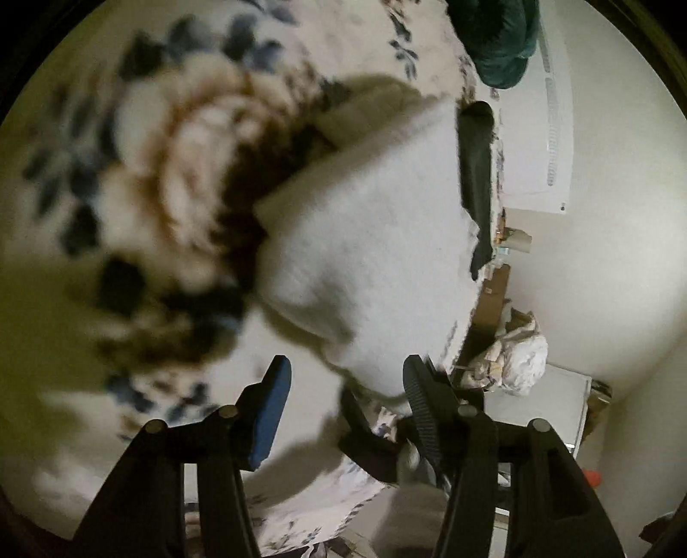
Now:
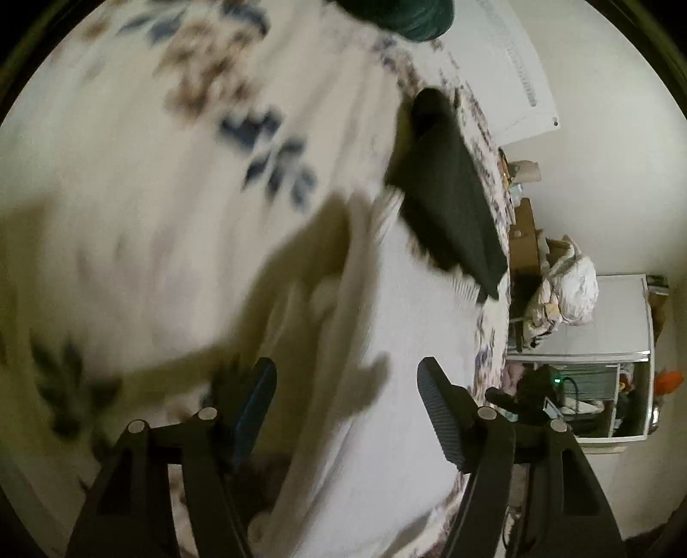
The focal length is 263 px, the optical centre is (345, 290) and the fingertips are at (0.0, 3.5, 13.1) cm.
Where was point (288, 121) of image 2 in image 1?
[414, 45]
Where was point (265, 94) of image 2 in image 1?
[410, 25]
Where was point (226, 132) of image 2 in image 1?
[392, 20]
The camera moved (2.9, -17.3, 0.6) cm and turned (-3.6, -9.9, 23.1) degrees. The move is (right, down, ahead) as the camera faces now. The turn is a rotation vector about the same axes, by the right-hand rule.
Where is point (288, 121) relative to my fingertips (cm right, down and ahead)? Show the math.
Match in image 1: (414, 45)
Lens distortion: too large to triangulate
Estimated depth ≈ 15.0 cm
Right of the camera ≈ -3.9 cm
Down from the camera ≈ -11.6 cm
Offset = (right, down, depth) - fingertips = (-3.9, -11.6, 15.0) - (0.0, 3.5, 13.1) = (-3.9, -15.1, 1.9) cm
Between the fingers? no
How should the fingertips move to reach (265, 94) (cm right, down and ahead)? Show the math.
Match in image 1: (410, 25)
Lens distortion: too large to triangulate
Estimated depth ≈ 13.5 cm
Right of the camera ≈ -5.4 cm
Down from the camera ≈ -13.3 cm
Offset = (right, down, depth) - fingertips = (-5.4, -13.3, 13.5) - (0.0, 3.5, 13.1) = (-5.4, -16.8, 0.4) cm
Between the fingers? no
